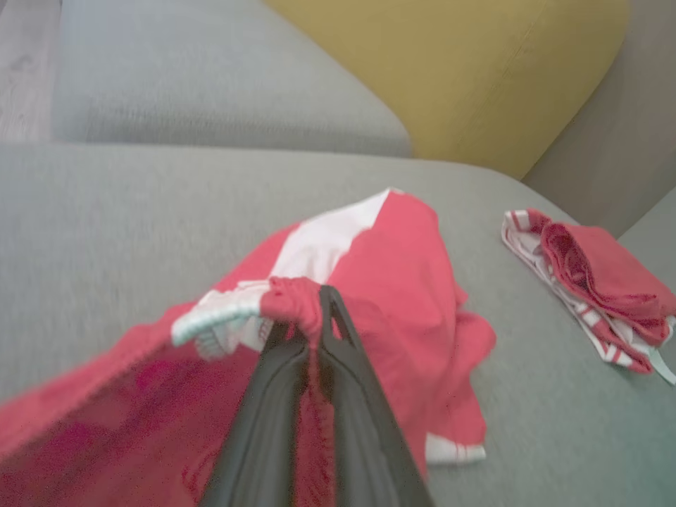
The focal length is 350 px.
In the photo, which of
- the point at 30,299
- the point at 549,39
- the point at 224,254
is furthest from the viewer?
the point at 549,39

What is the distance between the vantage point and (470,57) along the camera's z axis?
2.007 ft

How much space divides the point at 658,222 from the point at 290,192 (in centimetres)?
98.7

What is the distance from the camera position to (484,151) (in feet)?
2.226

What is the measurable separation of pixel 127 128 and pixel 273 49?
347 mm

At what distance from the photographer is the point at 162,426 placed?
116 millimetres

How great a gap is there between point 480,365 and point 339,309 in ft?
0.479

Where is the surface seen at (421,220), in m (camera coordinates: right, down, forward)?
(0.059, -0.023, 0.250)

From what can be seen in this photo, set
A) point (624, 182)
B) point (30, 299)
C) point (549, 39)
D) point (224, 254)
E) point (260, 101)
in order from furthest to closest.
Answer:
point (624, 182)
point (549, 39)
point (260, 101)
point (224, 254)
point (30, 299)

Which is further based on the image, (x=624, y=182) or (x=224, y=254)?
(x=624, y=182)

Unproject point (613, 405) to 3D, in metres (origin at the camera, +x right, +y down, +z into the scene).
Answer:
(0.187, 0.104, 0.236)

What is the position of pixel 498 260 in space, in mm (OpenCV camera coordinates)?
(139, 7, 310)

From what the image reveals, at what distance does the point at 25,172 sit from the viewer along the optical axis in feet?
0.654

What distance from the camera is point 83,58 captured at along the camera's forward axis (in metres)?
0.421

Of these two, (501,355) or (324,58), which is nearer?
(501,355)

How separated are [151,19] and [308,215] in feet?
1.714

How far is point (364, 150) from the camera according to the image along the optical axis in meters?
0.574

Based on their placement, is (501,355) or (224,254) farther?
(501,355)

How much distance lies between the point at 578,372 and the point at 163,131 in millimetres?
464

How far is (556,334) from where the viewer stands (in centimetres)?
26.6

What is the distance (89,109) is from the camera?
0.371 m

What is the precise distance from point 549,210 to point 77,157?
56.3cm

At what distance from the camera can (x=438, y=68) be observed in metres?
0.661
